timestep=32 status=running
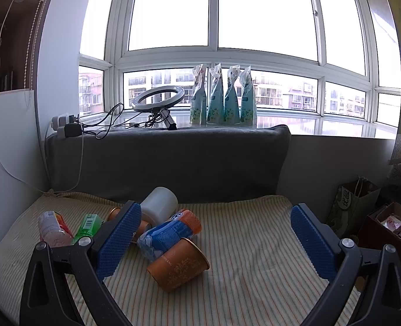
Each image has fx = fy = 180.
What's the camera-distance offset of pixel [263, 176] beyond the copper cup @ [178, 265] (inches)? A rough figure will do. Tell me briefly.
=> Approximately 11 inches.
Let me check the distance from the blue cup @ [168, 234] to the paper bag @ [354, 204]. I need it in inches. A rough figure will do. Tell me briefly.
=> Just about 24 inches.
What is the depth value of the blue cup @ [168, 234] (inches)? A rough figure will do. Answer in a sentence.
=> I'd say 12 inches.
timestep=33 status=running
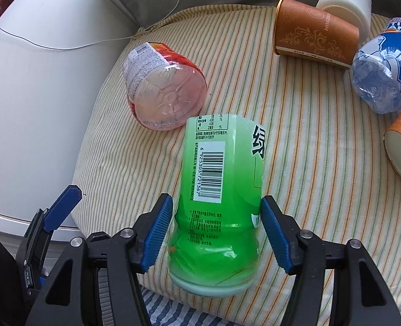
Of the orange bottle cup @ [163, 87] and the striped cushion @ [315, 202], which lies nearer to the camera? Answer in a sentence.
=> That's the striped cushion.
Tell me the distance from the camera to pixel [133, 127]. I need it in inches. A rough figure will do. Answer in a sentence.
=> Its depth is about 10 inches.
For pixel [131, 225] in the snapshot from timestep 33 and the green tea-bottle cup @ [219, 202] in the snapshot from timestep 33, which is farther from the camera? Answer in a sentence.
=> I think pixel [131, 225] in the snapshot from timestep 33.
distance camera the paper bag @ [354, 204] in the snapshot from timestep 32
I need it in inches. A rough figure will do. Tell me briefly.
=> About 18 inches.
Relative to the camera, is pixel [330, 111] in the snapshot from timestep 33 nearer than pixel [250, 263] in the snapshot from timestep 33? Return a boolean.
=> False
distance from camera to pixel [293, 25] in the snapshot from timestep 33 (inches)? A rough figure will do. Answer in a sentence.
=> The camera is 4 inches from pixel [293, 25] in the snapshot from timestep 33.
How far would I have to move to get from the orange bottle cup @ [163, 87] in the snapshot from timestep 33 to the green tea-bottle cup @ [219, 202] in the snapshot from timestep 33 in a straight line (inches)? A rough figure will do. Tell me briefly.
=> Best guess: 5 inches.
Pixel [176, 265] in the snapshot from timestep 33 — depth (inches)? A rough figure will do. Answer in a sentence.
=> I'd estimate 4 inches.
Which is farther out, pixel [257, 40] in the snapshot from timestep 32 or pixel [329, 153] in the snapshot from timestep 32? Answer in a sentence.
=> My answer is pixel [257, 40] in the snapshot from timestep 32.
